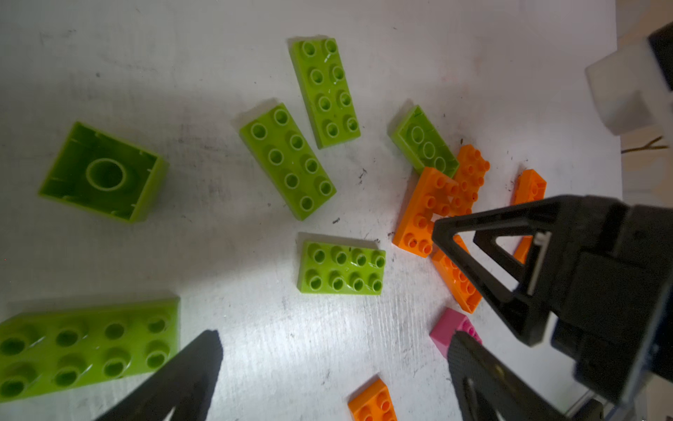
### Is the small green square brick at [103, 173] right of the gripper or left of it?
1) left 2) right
1

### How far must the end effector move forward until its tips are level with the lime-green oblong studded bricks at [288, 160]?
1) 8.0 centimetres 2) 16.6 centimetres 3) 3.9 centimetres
1

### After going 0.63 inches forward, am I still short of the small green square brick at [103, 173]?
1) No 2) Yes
2

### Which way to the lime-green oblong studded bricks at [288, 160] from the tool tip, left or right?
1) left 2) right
1

